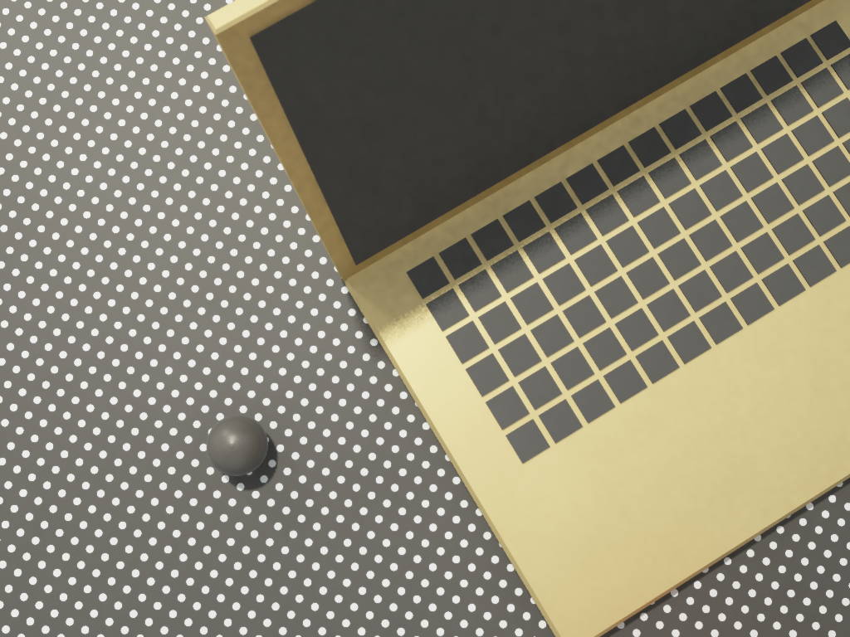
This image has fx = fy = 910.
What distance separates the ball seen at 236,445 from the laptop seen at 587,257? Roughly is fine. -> The vector from the ball seen at 236,445 to the laptop seen at 587,257 has a length of 20 centimeters.
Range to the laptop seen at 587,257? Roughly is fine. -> In camera coordinates, the laptop seen at 587,257 has a depth of 46 centimeters.
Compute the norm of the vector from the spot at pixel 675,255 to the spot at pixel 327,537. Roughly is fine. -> Taking depth into account, the spot at pixel 675,255 and the spot at pixel 327,537 are 22 centimeters apart.
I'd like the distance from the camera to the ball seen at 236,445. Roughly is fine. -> By my estimate, the ball seen at 236,445 is 43 centimeters from the camera.
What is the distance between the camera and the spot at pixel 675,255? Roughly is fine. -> Relative to the camera, the spot at pixel 675,255 sits at a depth of 46 centimeters.
